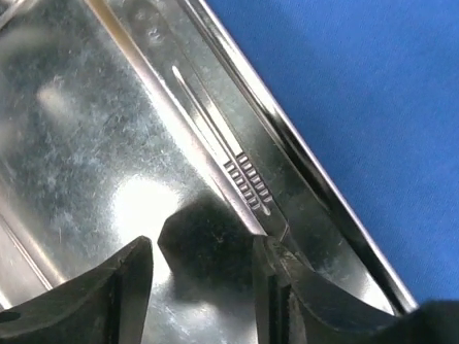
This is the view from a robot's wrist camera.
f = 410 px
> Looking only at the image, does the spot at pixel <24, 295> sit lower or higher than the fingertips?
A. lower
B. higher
A. lower
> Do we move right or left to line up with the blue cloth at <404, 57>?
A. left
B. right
B. right
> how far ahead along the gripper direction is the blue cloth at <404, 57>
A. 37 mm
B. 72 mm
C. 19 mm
A. 37 mm
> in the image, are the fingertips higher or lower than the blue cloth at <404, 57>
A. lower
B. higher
A. lower
